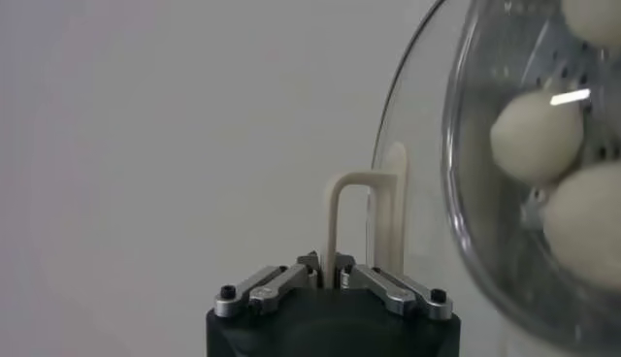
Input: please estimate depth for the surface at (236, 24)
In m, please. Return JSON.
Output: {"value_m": 0.532}
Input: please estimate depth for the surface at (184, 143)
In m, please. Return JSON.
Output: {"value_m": 0.537}
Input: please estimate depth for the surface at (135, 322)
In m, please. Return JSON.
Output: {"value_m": 0.535}
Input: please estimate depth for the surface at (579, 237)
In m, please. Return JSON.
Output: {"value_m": 0.159}
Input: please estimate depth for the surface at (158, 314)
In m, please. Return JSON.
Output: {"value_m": 0.534}
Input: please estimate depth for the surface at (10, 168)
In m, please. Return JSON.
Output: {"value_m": 0.530}
